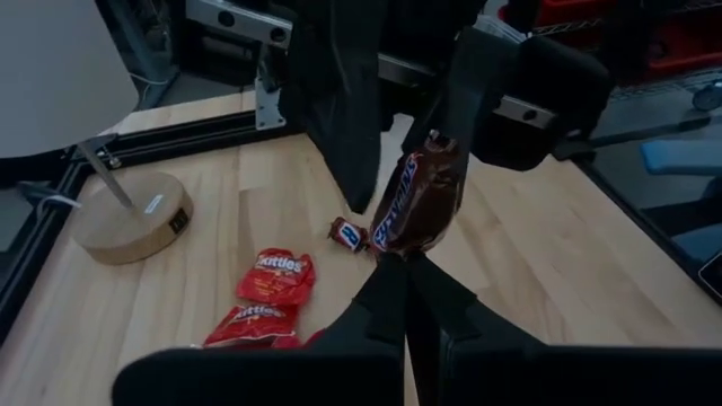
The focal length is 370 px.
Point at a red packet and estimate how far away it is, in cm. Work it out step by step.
Position in the image: (276, 282)
Edge pixels: (248, 270), (312, 284)
Apparent span = √((312 − 248)² + (284 − 270)²) = 66 px
Real span ≈ 7.4 cm
Depth = focal length × real span ÷ apparent span = 370 × 7.4 ÷ 66 = 41.5 cm
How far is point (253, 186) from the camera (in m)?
0.537
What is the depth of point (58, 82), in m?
0.315
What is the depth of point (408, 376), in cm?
33.2
